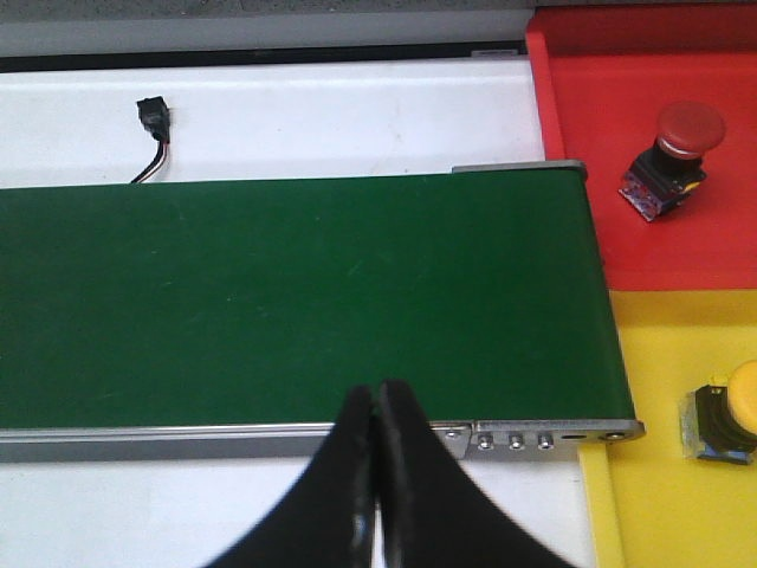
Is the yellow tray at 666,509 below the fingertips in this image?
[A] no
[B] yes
B

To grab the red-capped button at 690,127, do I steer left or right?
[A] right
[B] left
A

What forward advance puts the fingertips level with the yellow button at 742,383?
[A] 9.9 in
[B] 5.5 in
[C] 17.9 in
B

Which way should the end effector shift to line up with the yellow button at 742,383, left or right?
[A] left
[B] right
B

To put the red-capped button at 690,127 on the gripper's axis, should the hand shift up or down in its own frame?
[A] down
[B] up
B

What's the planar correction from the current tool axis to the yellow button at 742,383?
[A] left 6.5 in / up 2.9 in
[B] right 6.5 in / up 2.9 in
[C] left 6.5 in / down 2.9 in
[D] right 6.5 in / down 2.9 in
D

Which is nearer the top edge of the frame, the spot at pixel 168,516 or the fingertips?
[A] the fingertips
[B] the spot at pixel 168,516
A

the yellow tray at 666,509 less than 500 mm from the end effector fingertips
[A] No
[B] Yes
B

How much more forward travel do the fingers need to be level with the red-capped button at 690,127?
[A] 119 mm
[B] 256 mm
B

